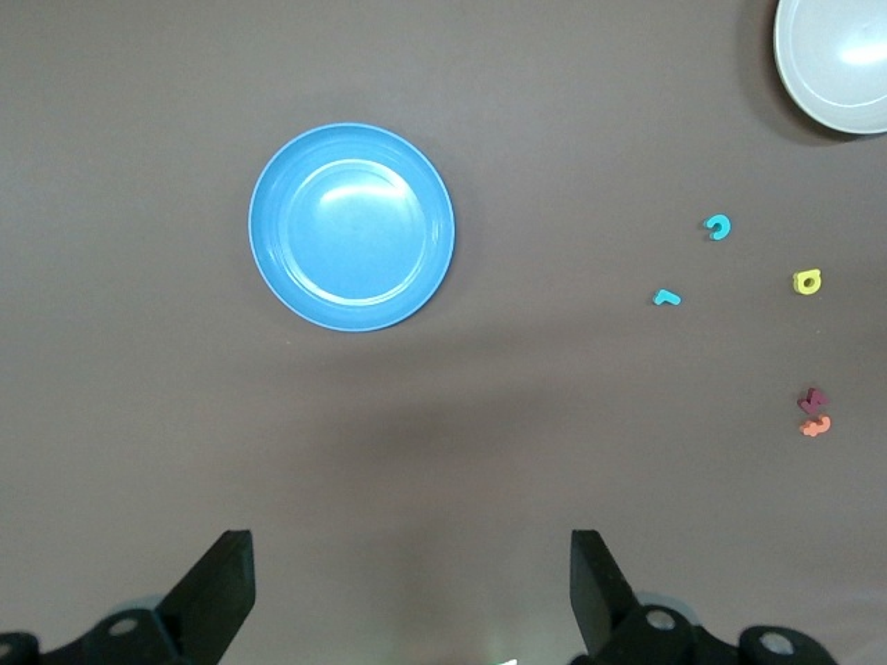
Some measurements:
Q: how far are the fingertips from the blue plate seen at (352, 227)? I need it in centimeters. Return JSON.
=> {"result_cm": 41.6}
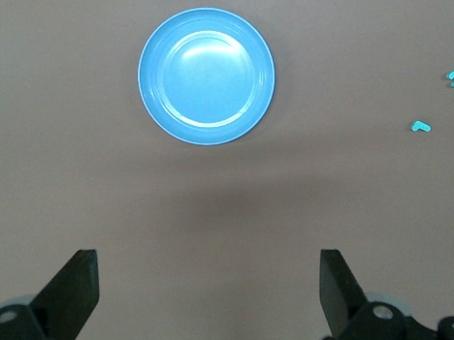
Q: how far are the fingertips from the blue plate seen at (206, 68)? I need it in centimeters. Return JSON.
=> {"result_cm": 41.7}
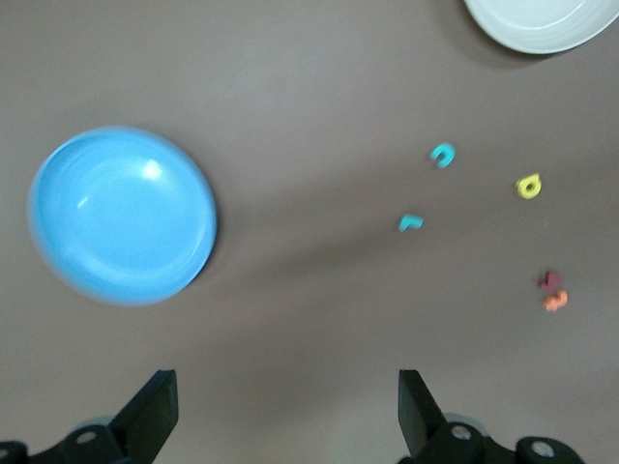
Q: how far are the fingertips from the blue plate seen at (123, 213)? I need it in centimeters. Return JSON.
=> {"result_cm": 35.1}
